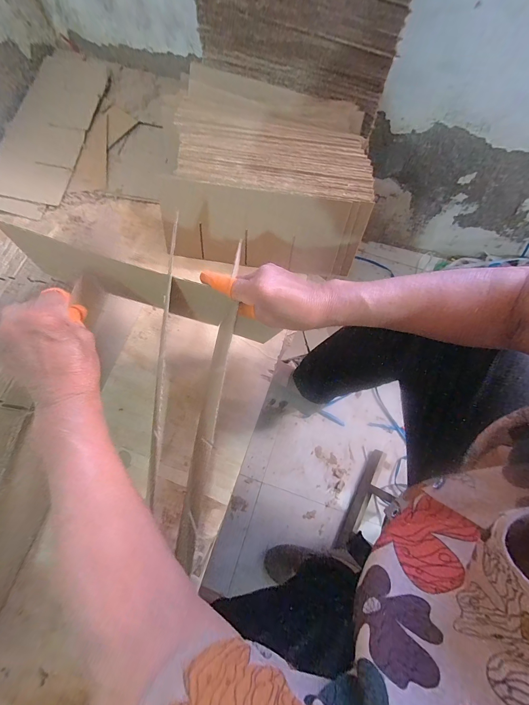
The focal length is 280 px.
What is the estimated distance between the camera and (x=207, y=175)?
44.9 cm

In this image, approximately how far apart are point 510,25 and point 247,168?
1.667 ft

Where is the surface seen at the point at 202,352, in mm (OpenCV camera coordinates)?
(-110, 0, 494)

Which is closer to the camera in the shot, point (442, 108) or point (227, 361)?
point (227, 361)

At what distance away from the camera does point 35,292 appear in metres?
0.379

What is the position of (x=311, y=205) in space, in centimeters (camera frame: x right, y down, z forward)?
(7.5, -23.6, 44.9)

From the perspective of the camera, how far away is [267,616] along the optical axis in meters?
0.397

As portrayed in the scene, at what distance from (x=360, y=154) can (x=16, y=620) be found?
2.723 ft

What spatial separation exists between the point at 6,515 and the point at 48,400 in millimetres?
193

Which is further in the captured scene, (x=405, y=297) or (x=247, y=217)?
(x=247, y=217)

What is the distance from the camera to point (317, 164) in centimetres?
45.6

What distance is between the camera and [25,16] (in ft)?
1.923

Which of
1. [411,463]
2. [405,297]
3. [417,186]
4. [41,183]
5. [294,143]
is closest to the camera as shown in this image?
[405,297]

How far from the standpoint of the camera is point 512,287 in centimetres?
26.0

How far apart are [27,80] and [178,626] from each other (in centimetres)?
101.5

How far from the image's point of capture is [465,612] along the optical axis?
180 millimetres

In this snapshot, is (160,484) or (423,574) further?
(160,484)

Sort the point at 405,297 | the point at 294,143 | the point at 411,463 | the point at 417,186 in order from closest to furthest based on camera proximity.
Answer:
1. the point at 405,297
2. the point at 411,463
3. the point at 294,143
4. the point at 417,186

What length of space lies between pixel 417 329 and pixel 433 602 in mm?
236

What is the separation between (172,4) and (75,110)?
0.941 feet

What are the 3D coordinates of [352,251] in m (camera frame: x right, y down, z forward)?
(0.156, -0.179, 0.490)

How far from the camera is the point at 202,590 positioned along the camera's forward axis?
488mm

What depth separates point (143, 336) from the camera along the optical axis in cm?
49.7
